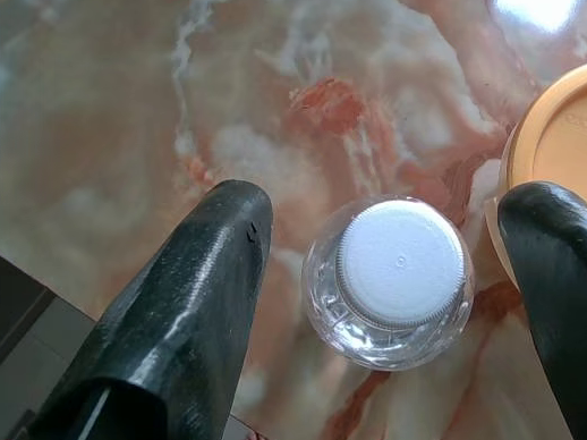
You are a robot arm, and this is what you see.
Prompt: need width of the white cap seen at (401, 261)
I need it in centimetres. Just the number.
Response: 2.6

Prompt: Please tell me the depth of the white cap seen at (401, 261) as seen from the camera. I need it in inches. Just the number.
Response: 3.8

